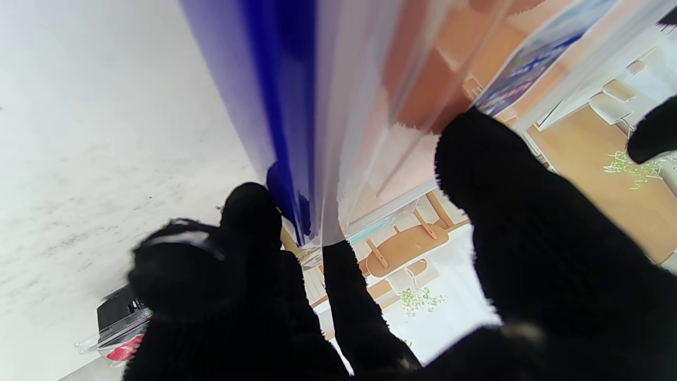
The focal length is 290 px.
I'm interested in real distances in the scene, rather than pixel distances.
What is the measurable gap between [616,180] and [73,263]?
937 mm

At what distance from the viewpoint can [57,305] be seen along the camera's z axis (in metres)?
0.222

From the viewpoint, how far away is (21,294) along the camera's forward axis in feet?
0.598

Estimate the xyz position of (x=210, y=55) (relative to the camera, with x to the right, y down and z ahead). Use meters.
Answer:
(-0.045, -0.053, 0.111)

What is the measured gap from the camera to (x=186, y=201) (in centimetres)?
19.3

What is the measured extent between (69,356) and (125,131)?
1.375 ft

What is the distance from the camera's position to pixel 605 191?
64.2cm

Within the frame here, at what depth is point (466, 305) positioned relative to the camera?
529 millimetres

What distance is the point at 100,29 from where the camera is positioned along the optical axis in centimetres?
8.4

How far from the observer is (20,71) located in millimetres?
83

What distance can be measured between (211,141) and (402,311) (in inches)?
19.08

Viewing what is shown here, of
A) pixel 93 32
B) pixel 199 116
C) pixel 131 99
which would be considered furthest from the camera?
pixel 199 116

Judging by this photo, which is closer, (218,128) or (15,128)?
(15,128)

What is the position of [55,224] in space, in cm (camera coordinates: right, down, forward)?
(-13.8, 1.5, 14.4)

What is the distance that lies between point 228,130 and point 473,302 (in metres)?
0.547

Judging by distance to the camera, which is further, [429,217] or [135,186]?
[429,217]

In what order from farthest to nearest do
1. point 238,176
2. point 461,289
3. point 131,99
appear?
1. point 461,289
2. point 238,176
3. point 131,99

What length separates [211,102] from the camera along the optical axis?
13.0 centimetres

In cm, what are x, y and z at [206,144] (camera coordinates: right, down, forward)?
(-6.5, -2.7, 15.3)

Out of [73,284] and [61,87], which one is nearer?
[61,87]

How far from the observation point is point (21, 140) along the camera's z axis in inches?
3.92

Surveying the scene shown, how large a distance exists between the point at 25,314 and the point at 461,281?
592 millimetres

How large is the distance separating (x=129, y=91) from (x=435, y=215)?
59.6cm
